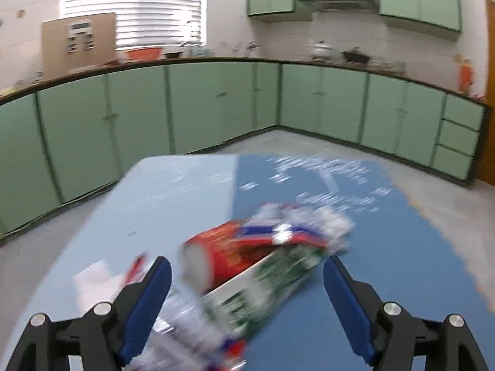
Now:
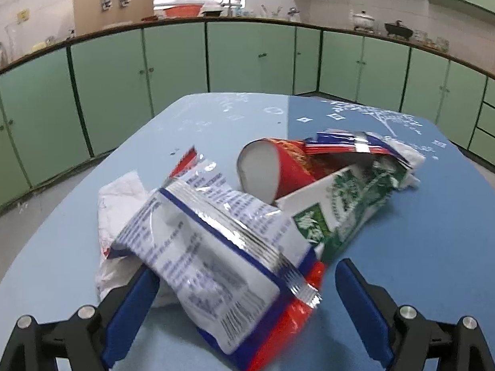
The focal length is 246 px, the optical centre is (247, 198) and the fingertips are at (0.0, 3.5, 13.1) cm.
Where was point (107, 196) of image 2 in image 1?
[79, 285]
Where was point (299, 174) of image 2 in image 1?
[229, 266]
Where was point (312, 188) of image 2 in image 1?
[238, 278]
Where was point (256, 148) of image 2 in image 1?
[193, 246]
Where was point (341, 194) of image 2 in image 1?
[266, 277]
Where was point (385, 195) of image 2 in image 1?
[305, 274]
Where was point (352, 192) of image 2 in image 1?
[276, 274]
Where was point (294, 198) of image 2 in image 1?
[223, 289]
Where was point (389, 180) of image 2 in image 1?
[302, 266]
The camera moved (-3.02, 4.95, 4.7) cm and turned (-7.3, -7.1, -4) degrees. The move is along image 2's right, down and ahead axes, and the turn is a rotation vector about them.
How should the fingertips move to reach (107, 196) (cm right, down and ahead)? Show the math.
In image 1: (79, 285)
Lens distortion: too large to triangulate
Depth by eye ≈ 17.9 cm
Right of the camera ≈ -11.5 cm
Down from the camera ≈ -0.2 cm
From the fingertips = (right, down, depth) - fingertips = (-11.5, -0.2, 17.9) - (0.0, 3.5, 13.1) = (-11.5, -3.7, 4.8) cm
Is that point where the fingertips would close? no
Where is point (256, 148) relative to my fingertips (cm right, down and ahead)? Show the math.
In image 1: (193, 246)
Lens distortion: small
Without the rotation = (193, 246) rotated by (7.3, 7.1, 4) degrees = (223, 211)
Disparity in y = 211 - 148 = 63 px
Pixels from centre = 211 - 198 = 13 px
Depth = (focal length × move down - pixels from centre × move ahead) / disparity = (246 × 4.95 - 13 × 4.7) / 63 = (1217.7 - 61.1) / 63 = 1156.6 / 63 = 18.4 cm
Right of the camera = (x - centre x) × depth / focal length = (256 - 247) × 18.4 / 246 = 0.7 cm
Down from the camera = (y - centre y) × depth / focal length = (148 - 198) × 18.4 / 246 = -3.7 cm
From the fingertips = (right, down, depth) - fingertips = (0.7, -3.7, 18.4) - (0.0, 3.5, 13.1) = (0.7, -7.2, 5.3) cm
Is that point where the fingertips would close? no
